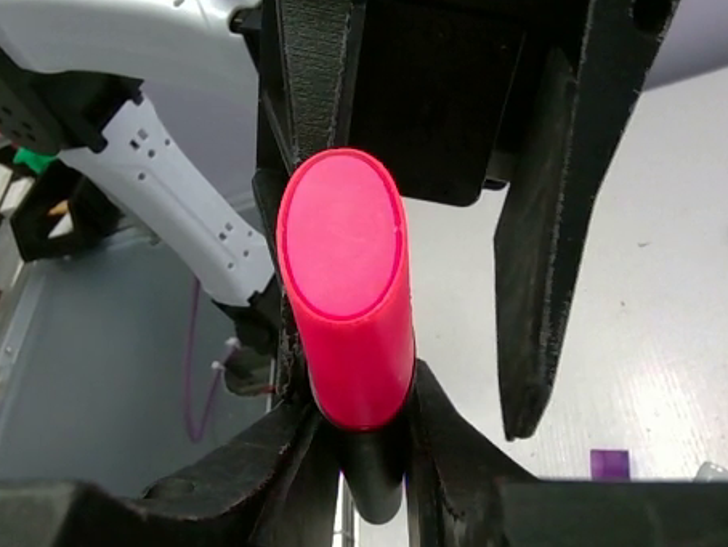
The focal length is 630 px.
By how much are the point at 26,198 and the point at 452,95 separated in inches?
39.67

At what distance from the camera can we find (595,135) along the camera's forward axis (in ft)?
0.37

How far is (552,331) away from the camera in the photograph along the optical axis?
107 mm

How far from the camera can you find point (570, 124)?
0.369 feet

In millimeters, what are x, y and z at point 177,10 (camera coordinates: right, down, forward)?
(-84, -119, 292)

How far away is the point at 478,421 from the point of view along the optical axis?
0.58m

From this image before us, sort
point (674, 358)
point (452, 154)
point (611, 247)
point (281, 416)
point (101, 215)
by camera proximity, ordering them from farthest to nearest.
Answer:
point (101, 215) → point (611, 247) → point (674, 358) → point (452, 154) → point (281, 416)

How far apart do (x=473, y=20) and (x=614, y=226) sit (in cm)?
55.5

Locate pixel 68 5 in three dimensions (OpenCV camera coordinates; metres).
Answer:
(-0.146, -0.133, 0.322)

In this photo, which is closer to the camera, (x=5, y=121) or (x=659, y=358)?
(x=5, y=121)

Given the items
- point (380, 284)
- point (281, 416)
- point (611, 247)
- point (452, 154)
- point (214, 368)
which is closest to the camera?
point (380, 284)

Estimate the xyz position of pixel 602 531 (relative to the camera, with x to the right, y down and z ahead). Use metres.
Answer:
(0.012, 0.013, 0.031)

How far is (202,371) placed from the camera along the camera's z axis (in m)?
0.75

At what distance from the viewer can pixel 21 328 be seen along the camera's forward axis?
93.9cm

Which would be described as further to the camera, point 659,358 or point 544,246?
point 659,358

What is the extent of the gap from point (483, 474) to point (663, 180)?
659 millimetres

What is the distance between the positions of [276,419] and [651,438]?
48.9cm

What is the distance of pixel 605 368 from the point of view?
0.56 metres

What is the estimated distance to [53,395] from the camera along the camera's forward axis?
0.83 m

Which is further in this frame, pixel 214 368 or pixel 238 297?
pixel 214 368

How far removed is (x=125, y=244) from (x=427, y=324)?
1.725ft

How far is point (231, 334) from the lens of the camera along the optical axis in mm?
763

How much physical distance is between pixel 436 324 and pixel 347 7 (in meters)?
0.56
